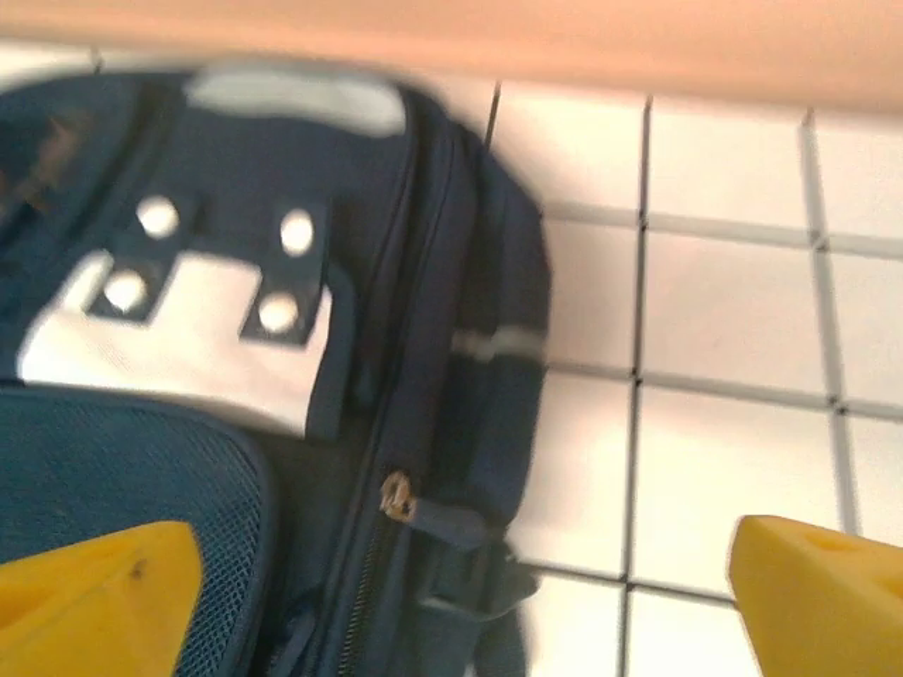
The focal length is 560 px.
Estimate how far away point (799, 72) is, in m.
0.36
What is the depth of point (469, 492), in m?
0.21
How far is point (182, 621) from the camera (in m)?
0.09
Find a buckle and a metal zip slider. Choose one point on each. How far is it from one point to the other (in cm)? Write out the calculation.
Buckle: pixel (477, 584), depth: about 19.8 cm
Metal zip slider: pixel (456, 525), depth: about 19.3 cm
Gap in the image plane: about 2.4 cm
Depth gap = 19.8 - 19.3 = 0.5 cm
Total distance = sqrt(gap in the image plane^2 + depth gap^2) = sqrt(2.4^2 + 0.5^2) = 2.5 cm
